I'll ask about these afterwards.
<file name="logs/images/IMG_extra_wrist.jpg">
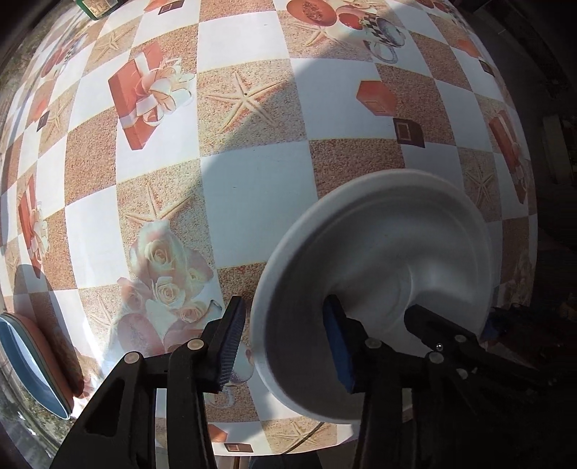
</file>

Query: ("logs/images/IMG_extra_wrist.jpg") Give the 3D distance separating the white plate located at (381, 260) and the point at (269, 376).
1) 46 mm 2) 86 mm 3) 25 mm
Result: 2)
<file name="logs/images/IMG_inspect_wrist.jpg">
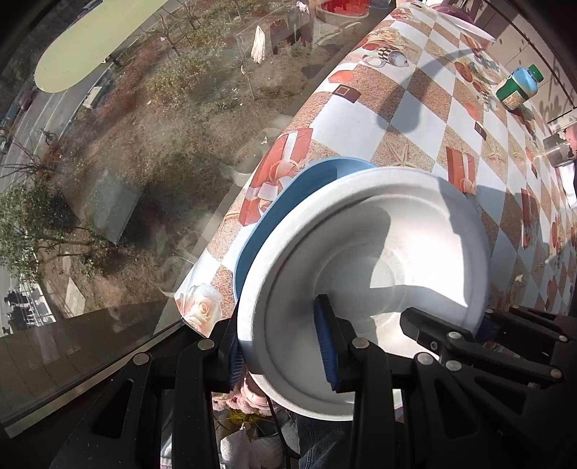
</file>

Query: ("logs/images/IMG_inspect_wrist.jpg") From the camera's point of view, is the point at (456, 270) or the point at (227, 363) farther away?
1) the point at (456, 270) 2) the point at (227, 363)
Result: 1)
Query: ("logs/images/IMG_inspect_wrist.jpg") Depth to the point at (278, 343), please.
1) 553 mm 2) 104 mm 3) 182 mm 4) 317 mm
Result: 2)
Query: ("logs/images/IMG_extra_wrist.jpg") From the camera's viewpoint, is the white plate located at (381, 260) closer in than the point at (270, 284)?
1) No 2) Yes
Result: 1)
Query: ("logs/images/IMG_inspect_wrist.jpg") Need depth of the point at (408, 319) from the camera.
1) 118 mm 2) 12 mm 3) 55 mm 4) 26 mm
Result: 1)
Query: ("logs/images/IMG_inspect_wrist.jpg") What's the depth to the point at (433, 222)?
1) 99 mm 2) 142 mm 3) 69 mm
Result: 1)
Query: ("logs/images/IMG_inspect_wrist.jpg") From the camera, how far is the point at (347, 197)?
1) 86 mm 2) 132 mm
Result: 1)
